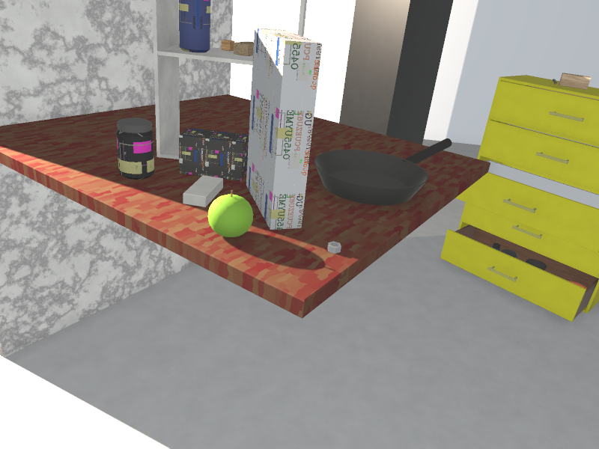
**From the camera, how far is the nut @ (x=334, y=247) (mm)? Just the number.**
744

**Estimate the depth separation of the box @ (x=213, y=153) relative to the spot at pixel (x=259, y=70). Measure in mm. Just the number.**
146

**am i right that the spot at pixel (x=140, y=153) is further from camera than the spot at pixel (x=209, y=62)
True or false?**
false

